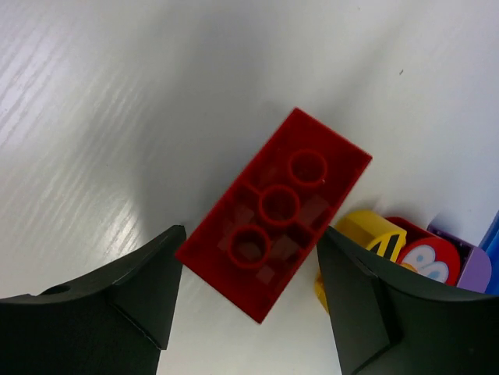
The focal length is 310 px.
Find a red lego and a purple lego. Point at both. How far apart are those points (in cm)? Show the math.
Red lego: at (259, 233), depth ≈ 9.7 cm
Purple lego: at (475, 275), depth ≈ 15.6 cm
Gap across the image ≈ 11.6 cm
Depth gap = 15.6 - 9.7 = 5.9 cm
Total distance = √(gap across the image² + depth gap²) = √(11.6² + 5.9²) = 13.0 cm
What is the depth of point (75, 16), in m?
0.122
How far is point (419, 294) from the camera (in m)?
0.069
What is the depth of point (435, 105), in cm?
16.1
